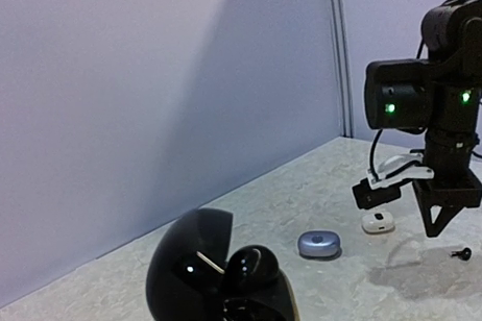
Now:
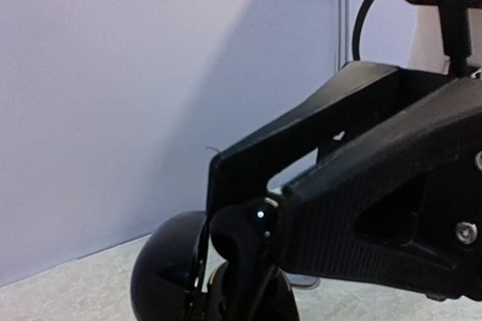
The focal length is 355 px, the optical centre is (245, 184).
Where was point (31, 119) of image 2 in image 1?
[30, 126]
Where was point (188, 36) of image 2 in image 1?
[177, 21]
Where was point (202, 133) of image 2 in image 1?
[206, 116]
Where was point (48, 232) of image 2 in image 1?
[63, 236]
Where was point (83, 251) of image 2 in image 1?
[101, 250]
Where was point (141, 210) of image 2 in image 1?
[153, 201]
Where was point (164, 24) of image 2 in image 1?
[151, 12]
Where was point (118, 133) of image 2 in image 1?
[120, 128]
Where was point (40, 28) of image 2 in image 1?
[26, 35]
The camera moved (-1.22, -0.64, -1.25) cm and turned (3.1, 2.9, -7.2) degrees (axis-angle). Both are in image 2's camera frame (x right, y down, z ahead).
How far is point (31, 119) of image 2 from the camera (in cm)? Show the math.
In image 1: (30, 126)
Lens distortion: too large to triangulate
Depth by eye ≈ 48.5 cm
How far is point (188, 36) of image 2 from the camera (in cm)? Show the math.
In image 1: (177, 21)
Lens distortion: too large to triangulate
Depth by eye ≈ 63.9 cm
